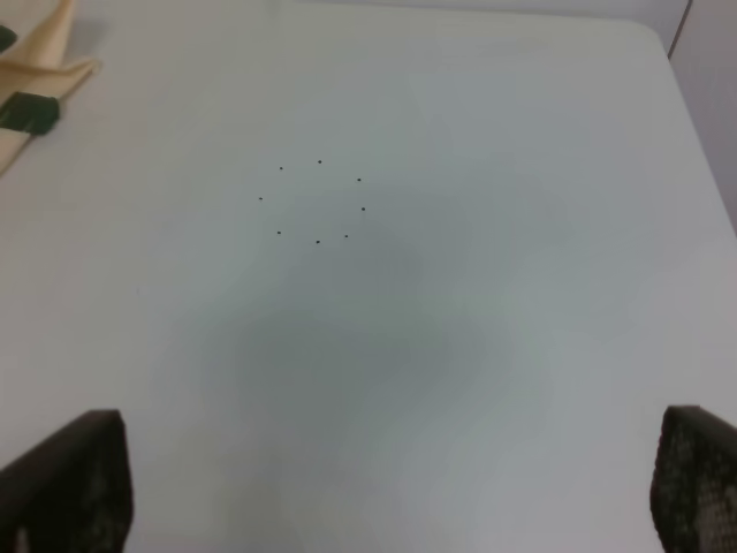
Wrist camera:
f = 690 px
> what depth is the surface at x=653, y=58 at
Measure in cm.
62.9 cm or so.
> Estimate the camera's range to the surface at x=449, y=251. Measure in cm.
Approximately 48.4 cm.
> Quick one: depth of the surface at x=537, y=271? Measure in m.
About 0.472 m.
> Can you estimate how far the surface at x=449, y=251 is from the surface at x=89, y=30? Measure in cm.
About 43.6 cm apart.
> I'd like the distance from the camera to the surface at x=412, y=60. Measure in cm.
Approximately 63.5 cm.
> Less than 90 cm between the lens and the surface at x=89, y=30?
Yes.
